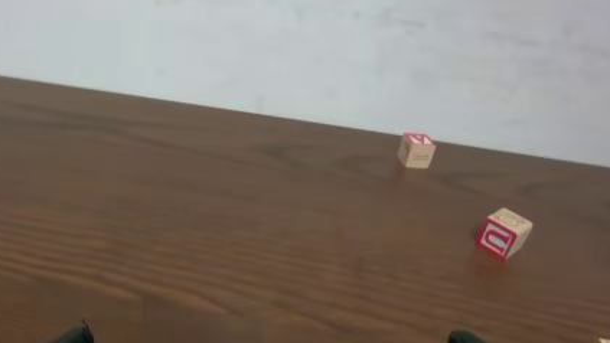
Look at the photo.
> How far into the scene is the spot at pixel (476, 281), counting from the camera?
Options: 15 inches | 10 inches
15 inches
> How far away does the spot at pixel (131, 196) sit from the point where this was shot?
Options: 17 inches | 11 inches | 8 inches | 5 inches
17 inches
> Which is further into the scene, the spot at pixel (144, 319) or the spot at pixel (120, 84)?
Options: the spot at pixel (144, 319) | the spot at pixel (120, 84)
the spot at pixel (120, 84)
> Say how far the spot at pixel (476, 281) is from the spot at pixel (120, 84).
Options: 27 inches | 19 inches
19 inches
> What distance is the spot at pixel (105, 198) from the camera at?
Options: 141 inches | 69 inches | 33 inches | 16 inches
16 inches
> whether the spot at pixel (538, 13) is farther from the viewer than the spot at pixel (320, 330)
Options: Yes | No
Yes
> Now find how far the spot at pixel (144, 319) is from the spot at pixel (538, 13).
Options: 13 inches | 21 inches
21 inches
